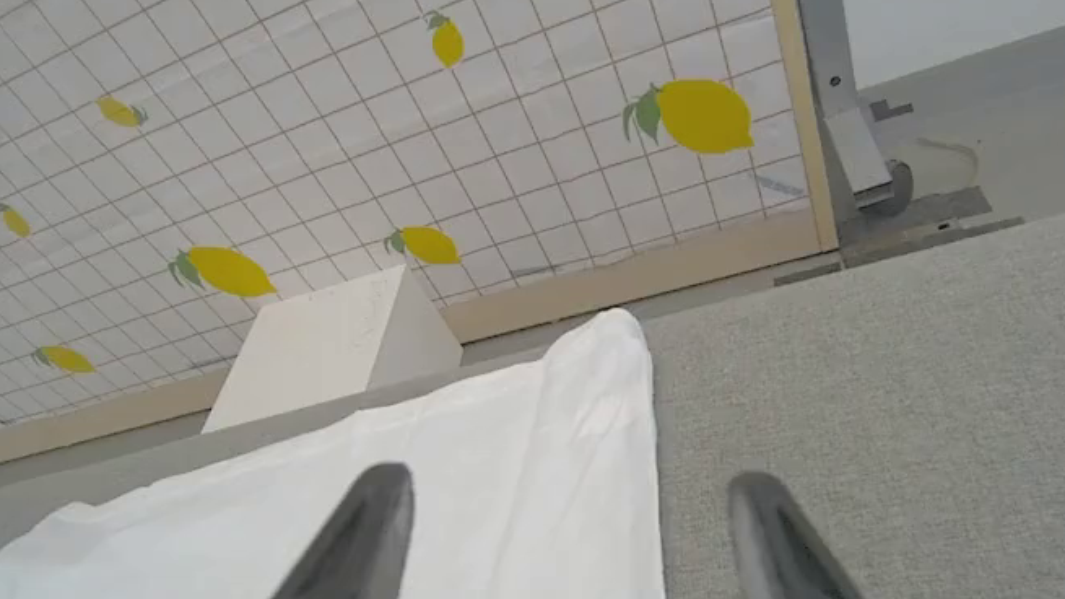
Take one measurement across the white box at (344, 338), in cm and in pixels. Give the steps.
Actual size ~ 25.6 cm
Endpoints: (231, 368), (439, 314)
Size in pixels = sqrt((439 - 231)**2 + (368 - 314)**2) = 215 px
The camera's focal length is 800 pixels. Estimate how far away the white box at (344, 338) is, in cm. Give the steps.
Depth = focal length * actual size / size in pixels = 800 * 25.6 / 215 = 95.3 cm
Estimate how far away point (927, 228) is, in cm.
82.7
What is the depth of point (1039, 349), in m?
0.27
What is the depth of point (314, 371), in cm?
87.9
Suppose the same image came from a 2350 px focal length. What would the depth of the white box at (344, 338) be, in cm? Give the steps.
Depth = focal length * actual size / size in pixels = 2350 * 25.6 / 215 = 279.8 cm
